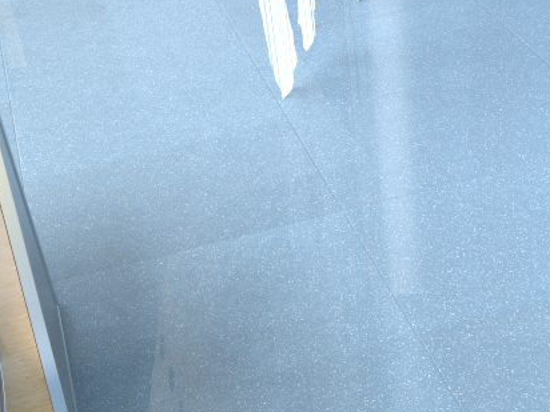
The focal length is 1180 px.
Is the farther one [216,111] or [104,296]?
[216,111]

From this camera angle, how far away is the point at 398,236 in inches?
107

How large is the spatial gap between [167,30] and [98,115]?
559mm

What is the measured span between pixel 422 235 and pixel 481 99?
64 centimetres

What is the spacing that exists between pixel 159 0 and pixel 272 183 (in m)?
1.30

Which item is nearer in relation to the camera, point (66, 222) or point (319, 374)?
point (319, 374)

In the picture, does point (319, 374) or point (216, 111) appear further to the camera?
point (216, 111)

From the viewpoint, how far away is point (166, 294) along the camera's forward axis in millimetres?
2641

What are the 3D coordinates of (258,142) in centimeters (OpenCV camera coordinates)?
(-5, -17, 316)

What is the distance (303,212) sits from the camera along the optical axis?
285 cm

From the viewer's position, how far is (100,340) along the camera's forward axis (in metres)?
2.53

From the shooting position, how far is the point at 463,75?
333 centimetres

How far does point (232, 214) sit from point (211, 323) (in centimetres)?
42

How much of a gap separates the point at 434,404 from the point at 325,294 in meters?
0.42

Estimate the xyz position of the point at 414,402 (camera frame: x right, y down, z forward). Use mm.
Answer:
(263, 372, 2269)

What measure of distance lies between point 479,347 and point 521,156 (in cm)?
72

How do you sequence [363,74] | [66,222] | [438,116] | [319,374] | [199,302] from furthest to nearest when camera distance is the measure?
[363,74] → [438,116] → [66,222] → [199,302] → [319,374]

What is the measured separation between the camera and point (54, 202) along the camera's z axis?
3.02 meters

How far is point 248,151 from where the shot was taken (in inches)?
123

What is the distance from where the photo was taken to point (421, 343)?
2407 millimetres

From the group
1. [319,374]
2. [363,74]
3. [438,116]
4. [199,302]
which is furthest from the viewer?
[363,74]

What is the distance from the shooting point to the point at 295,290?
2600mm

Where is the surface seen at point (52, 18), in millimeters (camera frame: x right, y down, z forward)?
(-764, -647, 4025)
